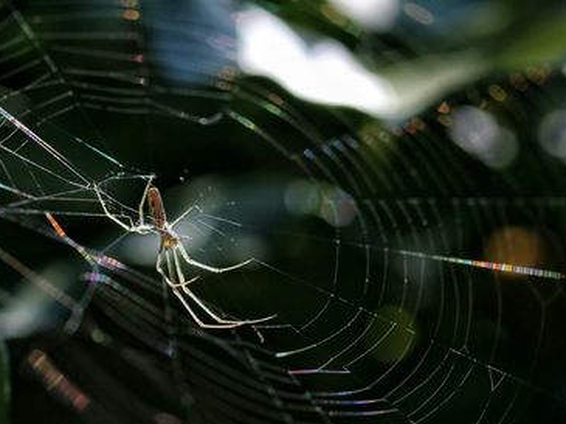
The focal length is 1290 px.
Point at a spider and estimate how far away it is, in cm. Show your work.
Position in the image: (174, 255)
Edge pixels: (95, 184), (230, 328)
Size in pixels = sqrt((230 - 95)**2 + (328 - 184)**2) = 197 px
Actual size ~ 2.5 cm
Distance = focal length * actual size / size in pixels = 1290 * 2.5 / 197 = 16.4 cm
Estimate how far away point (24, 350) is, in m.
0.144
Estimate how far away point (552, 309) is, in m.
0.160
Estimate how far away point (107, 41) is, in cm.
14.9
